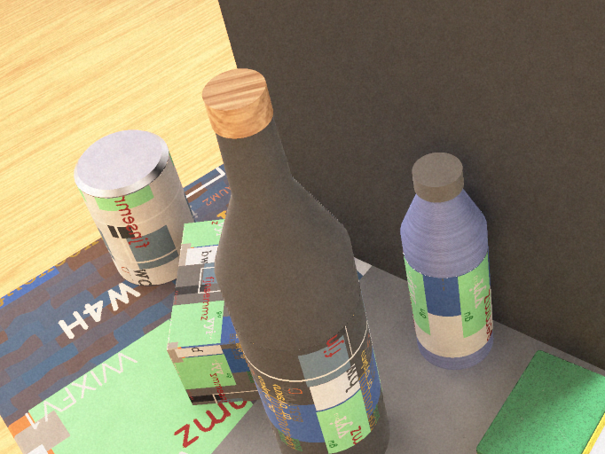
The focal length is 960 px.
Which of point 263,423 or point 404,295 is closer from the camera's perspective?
point 263,423

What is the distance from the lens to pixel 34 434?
2.307ft

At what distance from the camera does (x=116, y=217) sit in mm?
722

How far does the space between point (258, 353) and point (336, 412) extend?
0.229ft

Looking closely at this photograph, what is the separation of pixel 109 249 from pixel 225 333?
0.167 metres

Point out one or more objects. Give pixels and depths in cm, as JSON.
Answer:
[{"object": "bottle", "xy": [447, 266], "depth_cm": 59.5}, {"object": "sponge", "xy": [547, 426], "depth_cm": 60.4}, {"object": "can", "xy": [136, 204], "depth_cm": 71.4}]

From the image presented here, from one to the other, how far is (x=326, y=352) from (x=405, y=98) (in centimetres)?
16.9

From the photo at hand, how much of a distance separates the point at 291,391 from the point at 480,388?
16.8 cm

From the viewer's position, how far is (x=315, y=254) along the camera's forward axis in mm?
493

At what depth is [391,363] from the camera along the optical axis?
68.8cm

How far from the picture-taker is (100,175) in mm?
719

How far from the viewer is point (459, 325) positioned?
0.638 meters

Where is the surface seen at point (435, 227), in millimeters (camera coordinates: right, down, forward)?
(80, 0, 584)

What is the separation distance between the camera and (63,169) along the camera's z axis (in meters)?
2.091

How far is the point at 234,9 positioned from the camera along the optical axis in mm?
643

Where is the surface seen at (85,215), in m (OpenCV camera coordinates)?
(-0.444, -0.024, 1.977)
